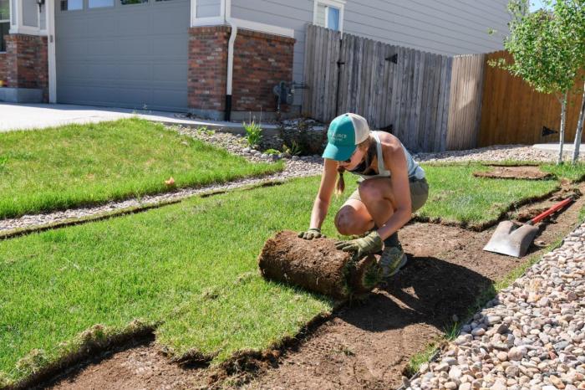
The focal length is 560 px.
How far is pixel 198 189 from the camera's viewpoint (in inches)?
281

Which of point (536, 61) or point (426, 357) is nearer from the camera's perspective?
point (426, 357)

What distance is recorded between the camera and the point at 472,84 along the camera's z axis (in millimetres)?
12812

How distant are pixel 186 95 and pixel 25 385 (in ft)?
32.1

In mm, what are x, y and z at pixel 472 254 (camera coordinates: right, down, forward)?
(1452, 482, 4504)

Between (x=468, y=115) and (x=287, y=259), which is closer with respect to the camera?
(x=287, y=259)

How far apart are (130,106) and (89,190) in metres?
7.21

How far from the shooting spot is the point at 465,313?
344 cm

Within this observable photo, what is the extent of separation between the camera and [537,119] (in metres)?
12.9

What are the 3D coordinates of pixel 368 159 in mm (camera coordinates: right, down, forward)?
(515, -242, 3803)

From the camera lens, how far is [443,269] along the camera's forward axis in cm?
416

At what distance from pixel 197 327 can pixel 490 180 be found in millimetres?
5419

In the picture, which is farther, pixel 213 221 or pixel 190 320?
pixel 213 221

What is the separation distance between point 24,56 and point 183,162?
29.1ft

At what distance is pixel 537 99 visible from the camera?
12.8 m

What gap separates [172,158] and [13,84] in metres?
8.76

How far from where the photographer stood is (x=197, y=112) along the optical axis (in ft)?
36.9

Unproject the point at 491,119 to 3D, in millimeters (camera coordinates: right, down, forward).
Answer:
(4747, -1801, 13305)

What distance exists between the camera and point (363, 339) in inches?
123

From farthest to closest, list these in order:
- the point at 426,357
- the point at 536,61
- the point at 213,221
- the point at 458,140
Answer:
the point at 458,140
the point at 536,61
the point at 213,221
the point at 426,357

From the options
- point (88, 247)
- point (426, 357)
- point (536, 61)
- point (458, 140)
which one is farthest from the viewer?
point (458, 140)

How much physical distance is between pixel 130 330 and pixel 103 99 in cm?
1190

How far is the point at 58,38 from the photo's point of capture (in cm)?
1465
